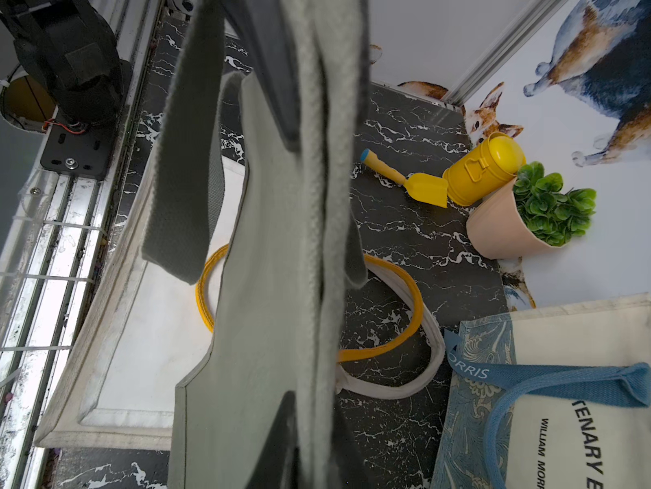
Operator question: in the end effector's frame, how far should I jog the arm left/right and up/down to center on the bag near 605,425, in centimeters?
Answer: To center the bag near 605,425 on the tool axis, the gripper moves 29.8 centimetres to the right and 18.6 centimetres down.
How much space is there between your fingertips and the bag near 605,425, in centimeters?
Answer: The Euclidean distance from the gripper fingertips to the bag near 605,425 is 36.9 centimetres.
